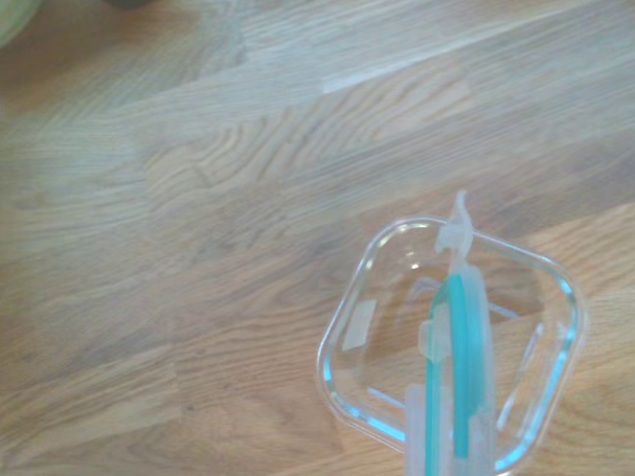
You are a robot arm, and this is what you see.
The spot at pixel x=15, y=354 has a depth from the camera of 46.2cm.
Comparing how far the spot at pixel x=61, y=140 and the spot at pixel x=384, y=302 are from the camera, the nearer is the spot at pixel x=384, y=302.
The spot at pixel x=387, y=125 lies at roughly 45.4cm from the camera.
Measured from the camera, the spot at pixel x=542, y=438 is 36.8cm away.
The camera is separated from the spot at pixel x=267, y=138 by 47.2cm.
